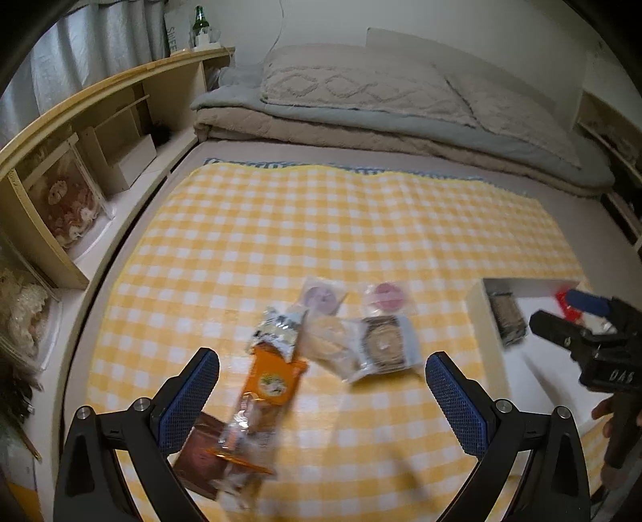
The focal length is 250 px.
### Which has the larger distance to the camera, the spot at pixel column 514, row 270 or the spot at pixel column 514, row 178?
the spot at pixel column 514, row 178

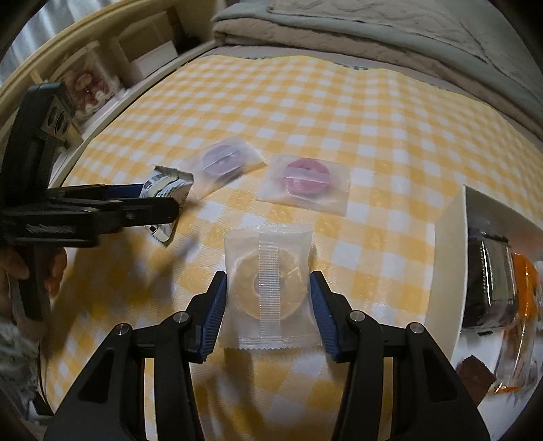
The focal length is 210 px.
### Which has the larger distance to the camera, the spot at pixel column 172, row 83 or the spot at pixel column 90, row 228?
the spot at pixel column 172, row 83

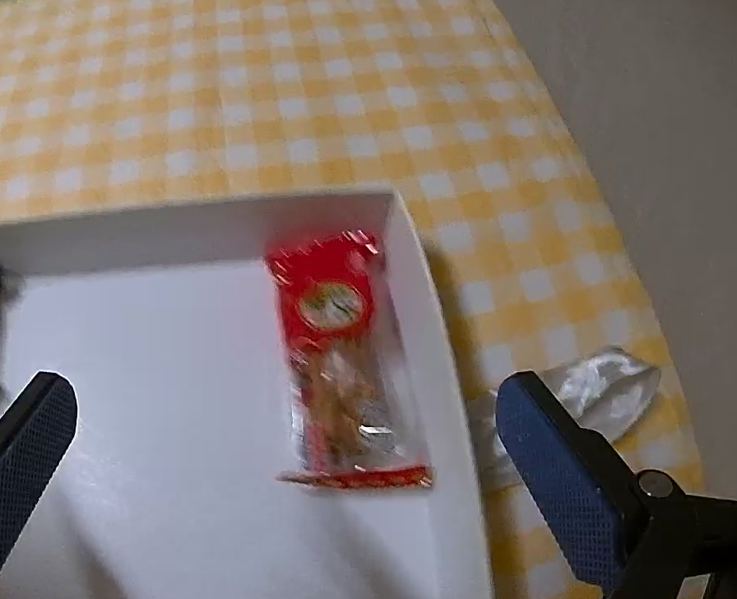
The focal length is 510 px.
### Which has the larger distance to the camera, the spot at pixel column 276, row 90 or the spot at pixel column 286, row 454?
the spot at pixel column 276, row 90

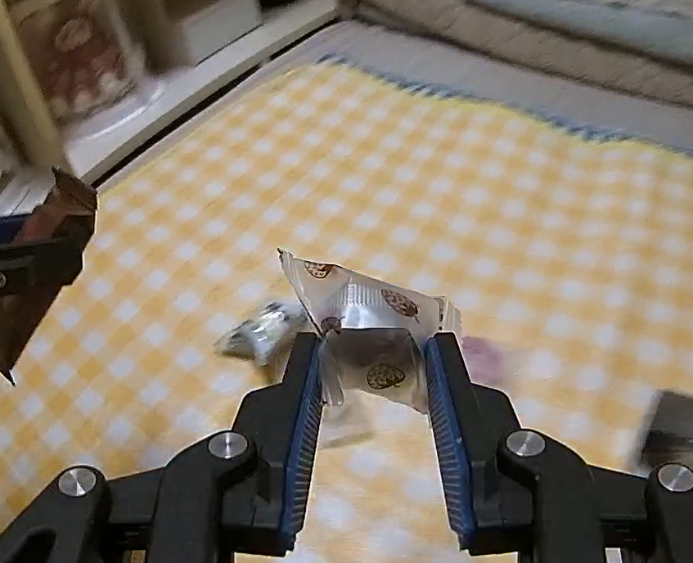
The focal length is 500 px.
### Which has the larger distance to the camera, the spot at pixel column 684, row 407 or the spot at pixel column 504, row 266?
the spot at pixel column 504, row 266

